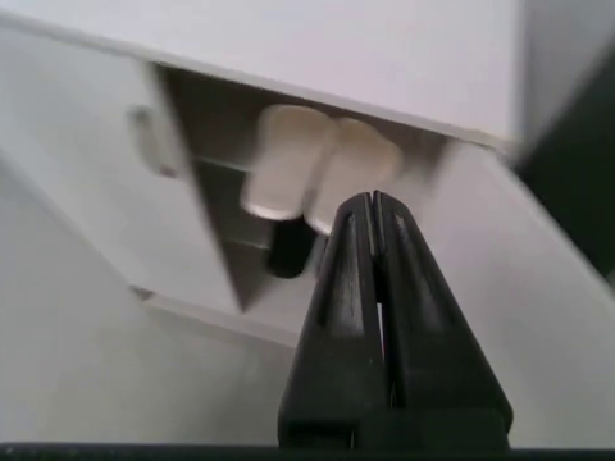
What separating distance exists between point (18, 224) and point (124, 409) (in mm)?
610

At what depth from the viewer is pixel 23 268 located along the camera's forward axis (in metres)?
1.162

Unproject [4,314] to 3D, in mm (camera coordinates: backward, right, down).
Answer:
(-1105, -755, 210)

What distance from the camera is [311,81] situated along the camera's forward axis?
0.357 meters

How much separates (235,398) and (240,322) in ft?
0.578

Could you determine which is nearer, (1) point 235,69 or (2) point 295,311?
(1) point 235,69

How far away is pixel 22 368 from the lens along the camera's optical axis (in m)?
1.044

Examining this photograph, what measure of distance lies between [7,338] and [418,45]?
1168 mm

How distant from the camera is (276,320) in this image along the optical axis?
0.931 metres

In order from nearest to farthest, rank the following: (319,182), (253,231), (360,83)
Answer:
(360,83), (319,182), (253,231)

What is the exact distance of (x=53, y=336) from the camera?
107.5 cm

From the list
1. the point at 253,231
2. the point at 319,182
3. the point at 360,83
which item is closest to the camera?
the point at 360,83

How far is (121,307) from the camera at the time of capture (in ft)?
3.615

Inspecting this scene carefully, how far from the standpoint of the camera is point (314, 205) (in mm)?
544

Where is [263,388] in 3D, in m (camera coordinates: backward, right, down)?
(-1.001, -0.104, 0.375)

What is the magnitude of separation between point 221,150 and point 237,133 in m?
0.039

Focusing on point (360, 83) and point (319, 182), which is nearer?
point (360, 83)

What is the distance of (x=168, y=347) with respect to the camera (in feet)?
3.432

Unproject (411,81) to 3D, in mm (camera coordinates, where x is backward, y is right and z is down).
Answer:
(-362, 92, -131)

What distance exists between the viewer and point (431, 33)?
0.398m

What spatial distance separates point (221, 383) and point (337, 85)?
0.849 metres

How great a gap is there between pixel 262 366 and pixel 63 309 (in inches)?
20.85

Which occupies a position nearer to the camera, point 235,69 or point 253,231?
point 235,69
